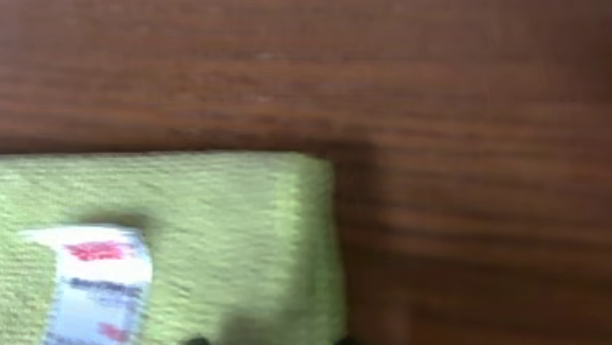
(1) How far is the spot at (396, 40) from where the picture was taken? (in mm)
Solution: 144mm
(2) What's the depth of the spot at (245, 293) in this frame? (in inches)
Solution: 4.0in
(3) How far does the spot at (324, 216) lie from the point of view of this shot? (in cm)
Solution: 11.4cm
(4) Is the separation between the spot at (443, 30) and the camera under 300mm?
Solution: Yes
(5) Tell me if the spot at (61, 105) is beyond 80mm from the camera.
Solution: Yes
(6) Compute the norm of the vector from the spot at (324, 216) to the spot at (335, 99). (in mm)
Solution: 40mm
